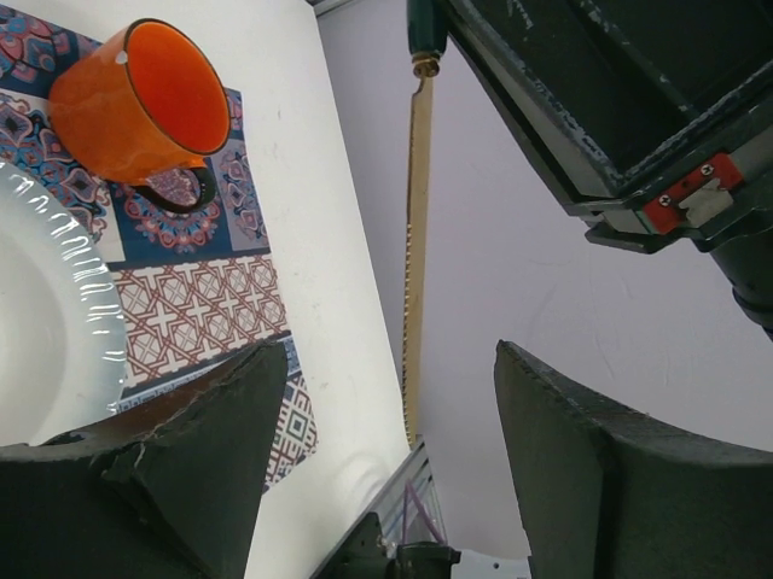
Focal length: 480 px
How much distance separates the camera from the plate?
27.1 cm

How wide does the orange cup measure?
11.3 cm

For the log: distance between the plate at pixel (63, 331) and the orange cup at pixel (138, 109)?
13.9 cm

